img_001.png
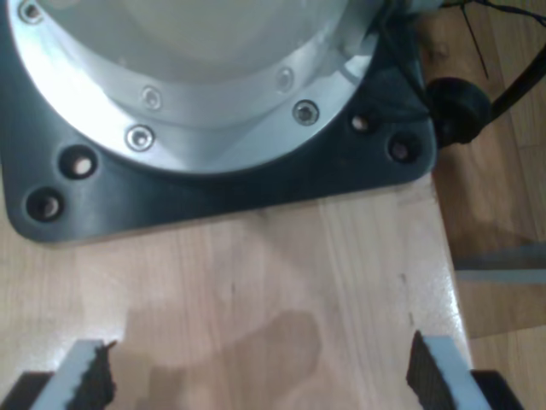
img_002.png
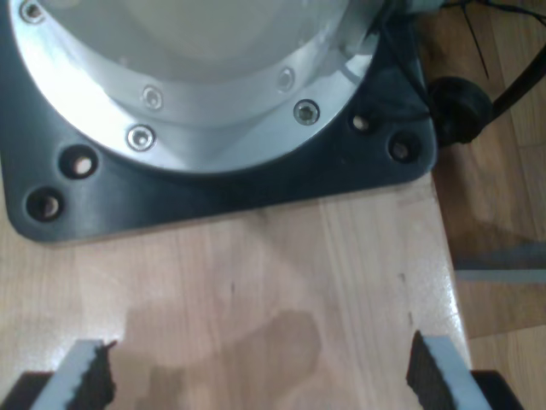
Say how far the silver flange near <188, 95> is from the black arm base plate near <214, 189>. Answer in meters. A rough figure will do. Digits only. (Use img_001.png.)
0.05
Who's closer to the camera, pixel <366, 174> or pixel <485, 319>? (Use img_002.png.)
pixel <366, 174>
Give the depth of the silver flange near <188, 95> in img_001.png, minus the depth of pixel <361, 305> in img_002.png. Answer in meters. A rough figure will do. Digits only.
-0.07
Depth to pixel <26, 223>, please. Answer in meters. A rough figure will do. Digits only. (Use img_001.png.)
0.17
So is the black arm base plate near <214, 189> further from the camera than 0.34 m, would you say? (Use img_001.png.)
nope
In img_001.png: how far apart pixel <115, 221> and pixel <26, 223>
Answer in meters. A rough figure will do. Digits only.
0.03
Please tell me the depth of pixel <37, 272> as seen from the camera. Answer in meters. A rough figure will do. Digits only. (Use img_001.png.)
0.17
